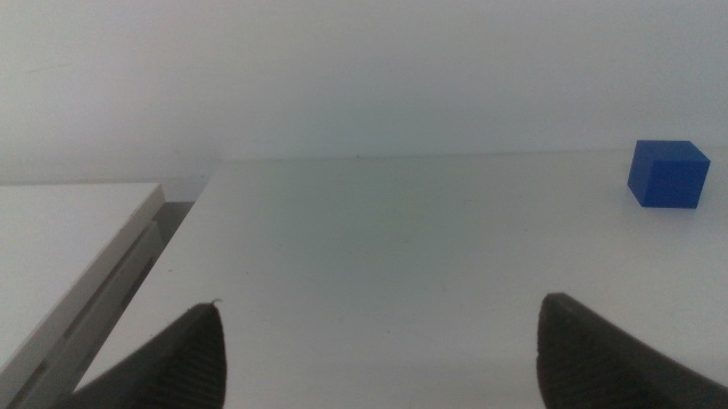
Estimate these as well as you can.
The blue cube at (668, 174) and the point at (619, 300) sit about 17 cm from each other.
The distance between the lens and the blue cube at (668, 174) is 48 cm.
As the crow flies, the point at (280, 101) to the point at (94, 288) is 28 cm.
